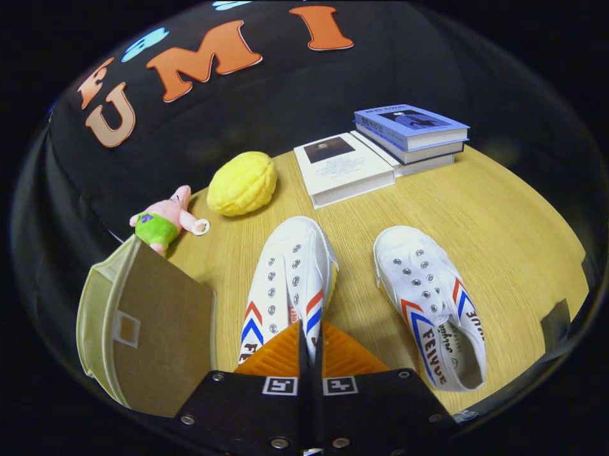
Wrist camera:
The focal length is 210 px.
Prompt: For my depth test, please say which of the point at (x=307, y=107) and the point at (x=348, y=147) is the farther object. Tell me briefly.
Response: The point at (x=307, y=107) is more distant.

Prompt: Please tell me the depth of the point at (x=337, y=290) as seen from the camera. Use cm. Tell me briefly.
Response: Close to 24.3 cm.

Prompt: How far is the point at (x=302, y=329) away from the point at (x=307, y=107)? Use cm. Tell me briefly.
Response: Somewhere around 70.6 cm.

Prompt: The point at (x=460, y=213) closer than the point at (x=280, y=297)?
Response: Nope

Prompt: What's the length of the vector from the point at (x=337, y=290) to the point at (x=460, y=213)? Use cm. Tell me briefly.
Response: Roughly 23.0 cm.

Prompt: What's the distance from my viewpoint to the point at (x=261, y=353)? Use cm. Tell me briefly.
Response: The camera is 9.4 cm from the point at (x=261, y=353).

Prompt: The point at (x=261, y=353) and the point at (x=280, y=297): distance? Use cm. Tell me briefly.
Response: ~6.3 cm

